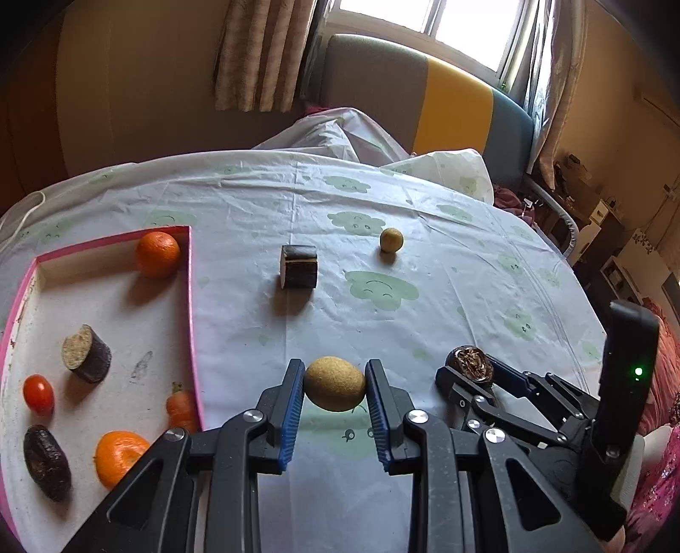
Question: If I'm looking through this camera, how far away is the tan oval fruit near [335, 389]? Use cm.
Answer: 10.6 cm

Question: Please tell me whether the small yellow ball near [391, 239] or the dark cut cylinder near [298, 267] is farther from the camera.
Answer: the small yellow ball

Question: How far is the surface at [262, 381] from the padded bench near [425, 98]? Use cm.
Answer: 110.5 cm

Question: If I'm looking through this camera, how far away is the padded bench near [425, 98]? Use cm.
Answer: 76.2 cm

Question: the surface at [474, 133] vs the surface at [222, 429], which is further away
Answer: the surface at [474, 133]

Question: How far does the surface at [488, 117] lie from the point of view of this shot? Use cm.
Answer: 82.5 cm

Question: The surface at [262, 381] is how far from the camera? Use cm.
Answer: 15.6 cm

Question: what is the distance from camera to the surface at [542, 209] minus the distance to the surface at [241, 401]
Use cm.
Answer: 99.4 cm

